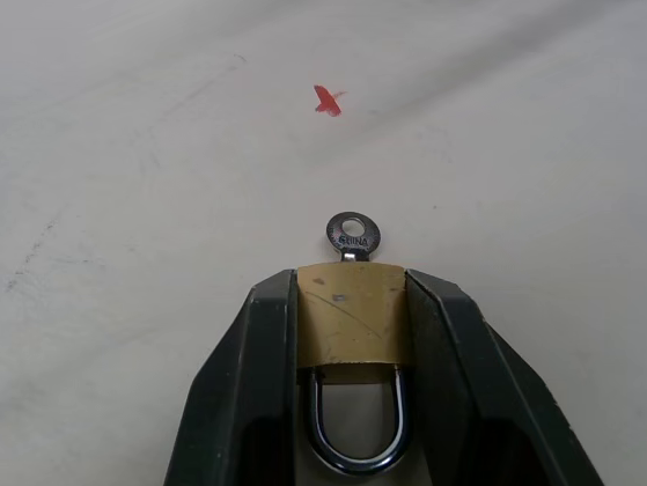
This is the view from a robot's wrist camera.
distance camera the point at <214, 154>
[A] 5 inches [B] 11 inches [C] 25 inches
A
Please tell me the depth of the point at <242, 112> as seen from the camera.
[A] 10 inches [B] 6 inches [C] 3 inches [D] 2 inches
B
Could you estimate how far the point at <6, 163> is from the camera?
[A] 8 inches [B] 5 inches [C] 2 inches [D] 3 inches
B
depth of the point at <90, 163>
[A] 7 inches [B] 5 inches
B
